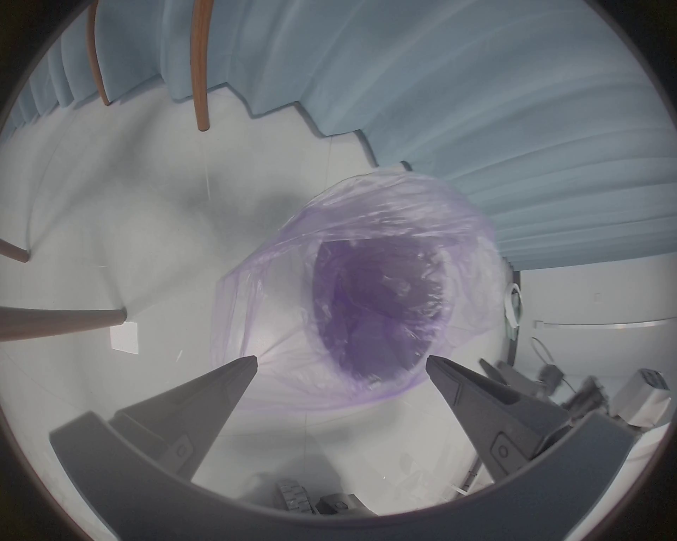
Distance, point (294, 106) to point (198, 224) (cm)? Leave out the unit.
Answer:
41.1
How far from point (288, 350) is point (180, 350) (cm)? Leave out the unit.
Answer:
19.3
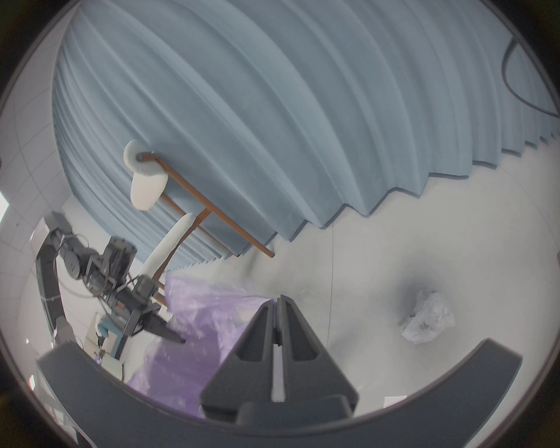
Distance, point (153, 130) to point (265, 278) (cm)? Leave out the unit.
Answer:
83.4
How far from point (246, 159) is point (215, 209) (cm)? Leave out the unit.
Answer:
23.1
